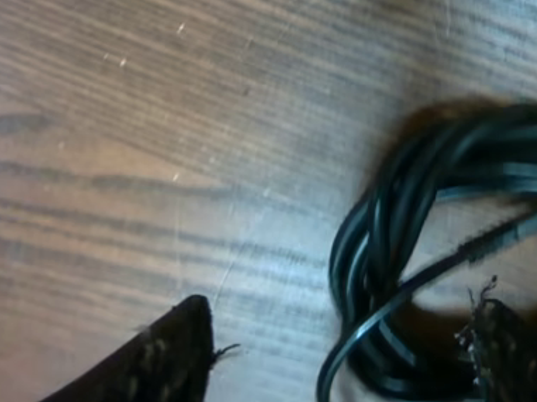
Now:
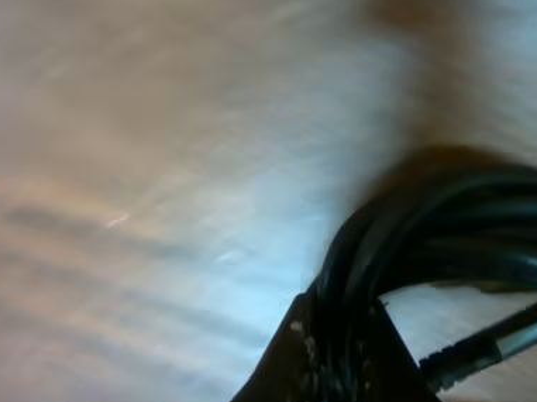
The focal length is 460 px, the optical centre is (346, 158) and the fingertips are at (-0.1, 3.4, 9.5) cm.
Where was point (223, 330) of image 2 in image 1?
[267, 256]
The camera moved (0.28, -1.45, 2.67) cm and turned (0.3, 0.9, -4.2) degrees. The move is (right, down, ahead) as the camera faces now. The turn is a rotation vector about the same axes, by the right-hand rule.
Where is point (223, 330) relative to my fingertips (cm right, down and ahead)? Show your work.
Same point in image 1: (267, 256)
Lens distortion: small
With the camera's turn undone = (267, 256) rotated by (-0.3, -0.9, 4.2) degrees = (252, 252)
Parallax in y = 252 - 330 = -78 px
Pixels from centre = 252 - 158 = 94 px
Depth = (focal length * move down - pixels from centre * move ahead) / parallax = (460 * (-1.45) - 94 * 2.67) / (-78) = (-667 - 250.98) / (-78) = -917.98 / (-78) = 11.8 cm
Right of the camera = (x - centre x) * depth / focal length = (223 - 346) * 11.8 / 460 = -3.2 cm
Down from the camera = (y - centre y) * depth / focal length = (330 - 158) * 11.8 / 460 = 4.4 cm
From the fingertips = (right, down, depth) - fingertips = (-3.2, 4.4, 11.8) - (-0.1, 3.4, 9.5) = (-3.1, 1.0, 2.3) cm
Between the fingers? no
